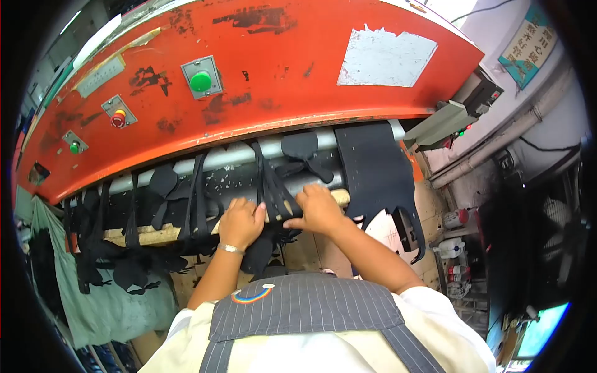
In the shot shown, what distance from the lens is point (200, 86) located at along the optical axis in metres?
0.271

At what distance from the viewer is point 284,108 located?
42.4 centimetres

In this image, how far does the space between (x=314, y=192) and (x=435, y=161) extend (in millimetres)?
1737

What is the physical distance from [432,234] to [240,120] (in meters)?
1.940

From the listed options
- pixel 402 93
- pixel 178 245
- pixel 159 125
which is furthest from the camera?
pixel 402 93

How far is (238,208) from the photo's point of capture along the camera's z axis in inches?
15.47

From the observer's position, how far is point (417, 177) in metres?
1.724

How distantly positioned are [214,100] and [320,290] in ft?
1.282

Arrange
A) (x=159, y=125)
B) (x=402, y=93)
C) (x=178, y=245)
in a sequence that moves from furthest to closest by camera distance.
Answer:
1. (x=402, y=93)
2. (x=178, y=245)
3. (x=159, y=125)

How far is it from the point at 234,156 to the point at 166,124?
21.0 centimetres

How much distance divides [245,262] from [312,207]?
190mm

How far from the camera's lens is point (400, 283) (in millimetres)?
279

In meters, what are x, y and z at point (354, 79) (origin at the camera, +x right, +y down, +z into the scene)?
(0.117, -0.230, 0.382)

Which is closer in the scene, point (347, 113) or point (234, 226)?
point (234, 226)

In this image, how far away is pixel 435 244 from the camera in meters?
1.480

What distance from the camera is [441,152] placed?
144.4 centimetres

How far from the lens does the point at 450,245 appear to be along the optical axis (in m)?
1.343

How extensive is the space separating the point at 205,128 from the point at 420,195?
1.998m

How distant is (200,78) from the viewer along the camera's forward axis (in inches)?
10.15

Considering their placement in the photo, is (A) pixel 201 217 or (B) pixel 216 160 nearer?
(A) pixel 201 217

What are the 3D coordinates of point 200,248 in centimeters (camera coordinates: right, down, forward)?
(-27.5, 18.3, 43.5)

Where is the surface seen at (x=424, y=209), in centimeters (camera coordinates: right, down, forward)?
(124.4, 30.4, 165.1)
